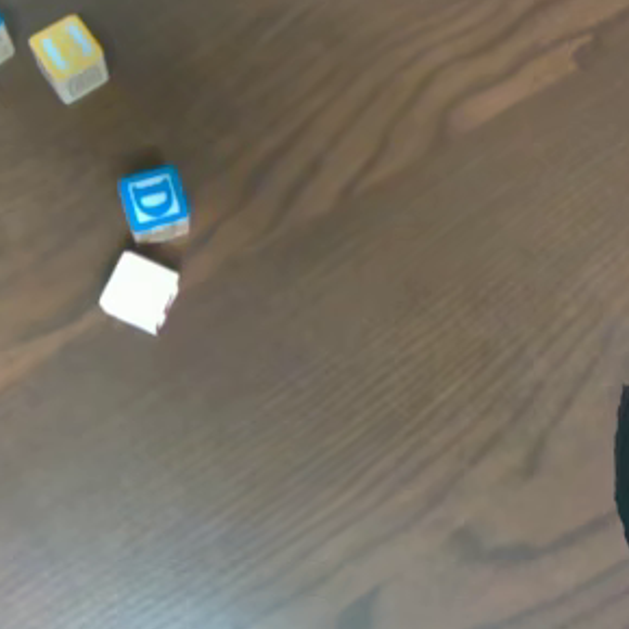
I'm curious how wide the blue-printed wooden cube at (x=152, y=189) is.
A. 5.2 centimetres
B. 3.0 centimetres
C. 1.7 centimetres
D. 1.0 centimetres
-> B.
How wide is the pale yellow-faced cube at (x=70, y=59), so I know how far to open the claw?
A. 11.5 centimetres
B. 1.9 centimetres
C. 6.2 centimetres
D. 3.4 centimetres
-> D.
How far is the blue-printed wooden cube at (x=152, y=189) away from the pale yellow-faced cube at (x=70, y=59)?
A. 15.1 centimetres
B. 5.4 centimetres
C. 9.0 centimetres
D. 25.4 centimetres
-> C.
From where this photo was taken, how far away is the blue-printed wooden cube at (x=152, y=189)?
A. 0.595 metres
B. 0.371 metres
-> B.
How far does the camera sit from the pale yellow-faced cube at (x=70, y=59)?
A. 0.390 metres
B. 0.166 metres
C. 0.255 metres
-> A.
